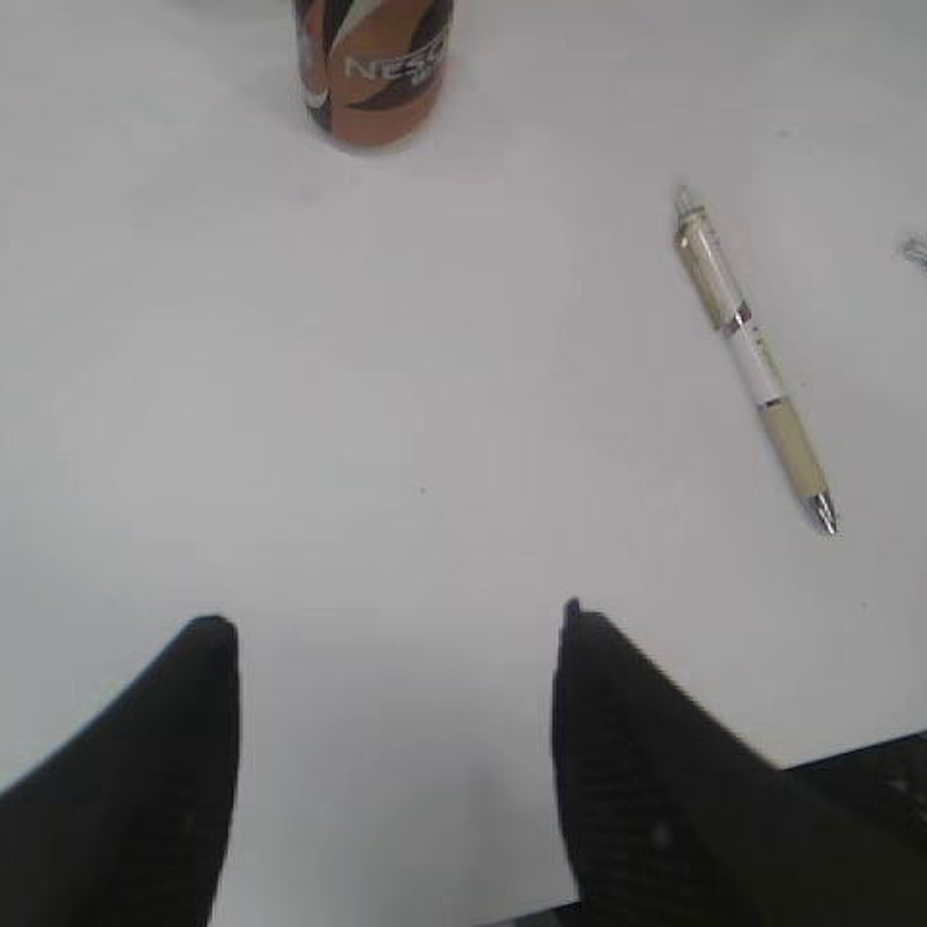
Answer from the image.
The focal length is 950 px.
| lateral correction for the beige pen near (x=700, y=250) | right |
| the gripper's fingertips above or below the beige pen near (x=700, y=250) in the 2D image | below |
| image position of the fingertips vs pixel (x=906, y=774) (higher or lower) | higher |
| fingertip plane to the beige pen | 11.1 inches |
